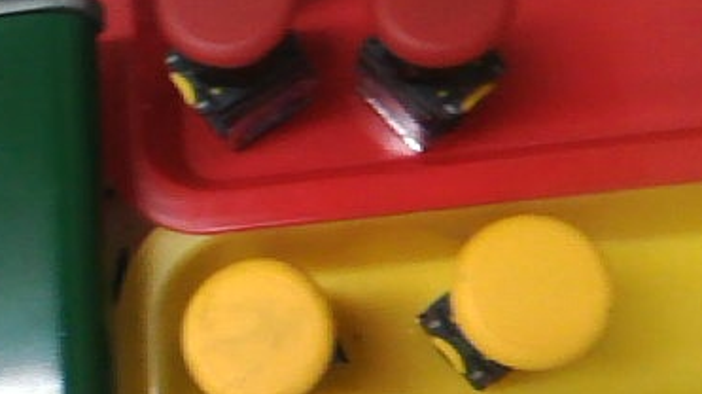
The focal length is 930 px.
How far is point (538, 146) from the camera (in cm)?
30.0
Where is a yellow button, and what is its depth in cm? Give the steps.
Location: (534, 286)
Endpoints: (451, 293), (610, 293)
Span in pixels = 610 − 451 = 159 px
Physical span ≈ 3.7 cm
Depth = focal length × physical span ÷ span in pixels = 930 × 3.7 ÷ 159 = 21.6 cm
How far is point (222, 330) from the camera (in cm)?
23.1
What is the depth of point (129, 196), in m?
0.285
